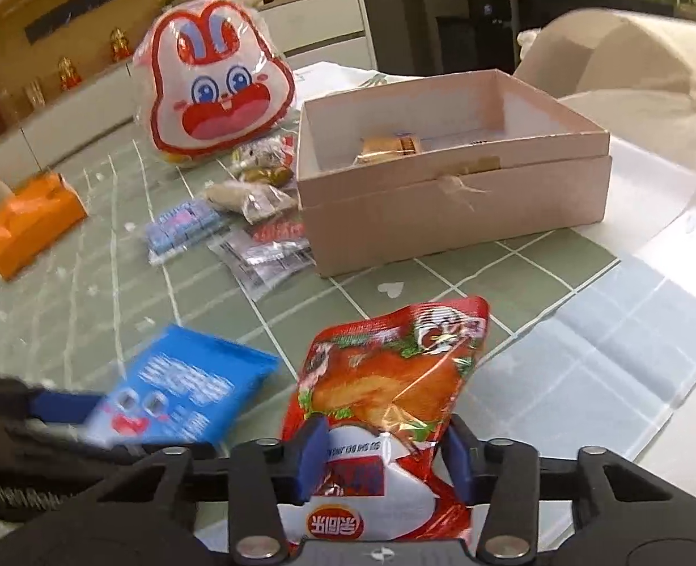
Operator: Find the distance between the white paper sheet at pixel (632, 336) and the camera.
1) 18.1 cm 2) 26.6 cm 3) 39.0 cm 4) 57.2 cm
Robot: 1) 18.1 cm
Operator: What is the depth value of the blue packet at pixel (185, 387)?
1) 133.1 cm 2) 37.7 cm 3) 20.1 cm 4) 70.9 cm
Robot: 3) 20.1 cm
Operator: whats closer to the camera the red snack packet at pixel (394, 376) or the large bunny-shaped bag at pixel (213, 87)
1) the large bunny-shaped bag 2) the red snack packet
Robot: 2) the red snack packet
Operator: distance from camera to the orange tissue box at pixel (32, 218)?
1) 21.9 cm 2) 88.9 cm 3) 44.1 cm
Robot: 3) 44.1 cm
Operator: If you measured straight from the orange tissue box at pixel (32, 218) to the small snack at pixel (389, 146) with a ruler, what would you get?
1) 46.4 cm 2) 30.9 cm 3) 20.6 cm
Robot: 1) 46.4 cm
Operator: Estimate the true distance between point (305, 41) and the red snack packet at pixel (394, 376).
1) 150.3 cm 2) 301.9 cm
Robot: 1) 150.3 cm
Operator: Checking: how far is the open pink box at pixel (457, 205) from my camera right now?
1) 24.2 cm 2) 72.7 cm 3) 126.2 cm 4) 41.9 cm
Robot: 1) 24.2 cm
